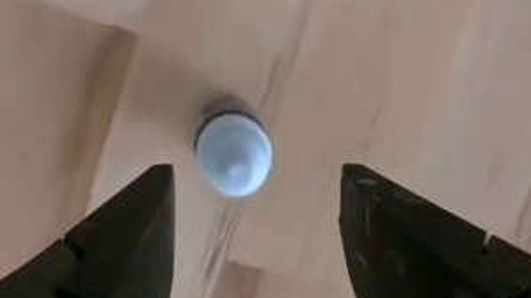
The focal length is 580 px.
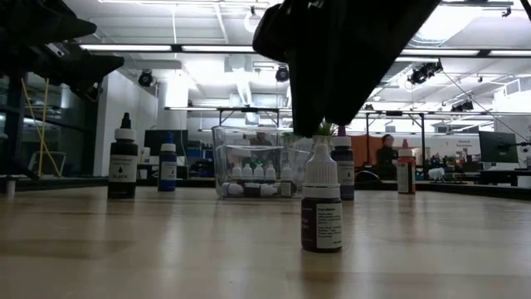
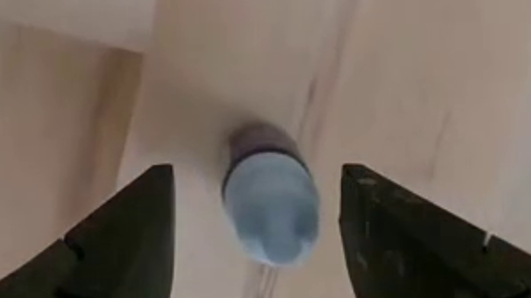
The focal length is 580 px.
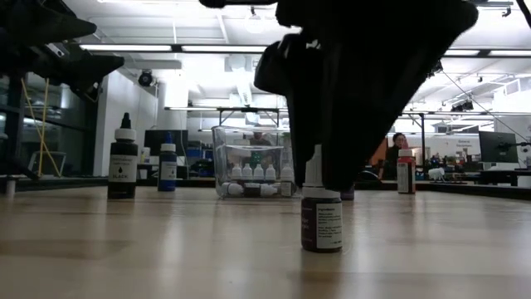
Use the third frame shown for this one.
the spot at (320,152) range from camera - 139 mm
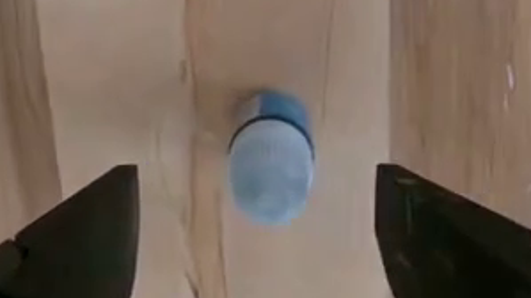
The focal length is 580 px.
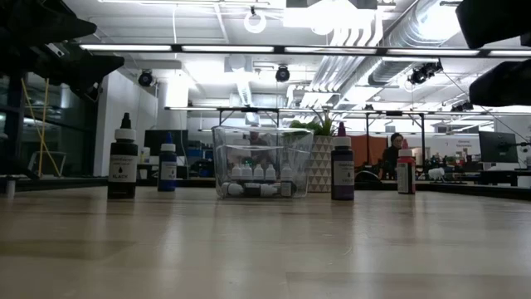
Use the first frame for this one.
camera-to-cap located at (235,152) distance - 133 mm
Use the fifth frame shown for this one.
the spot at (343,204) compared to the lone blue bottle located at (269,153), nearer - the lone blue bottle located at (269,153)
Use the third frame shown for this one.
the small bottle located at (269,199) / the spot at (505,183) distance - 70 mm
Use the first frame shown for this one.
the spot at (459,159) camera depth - 176 mm
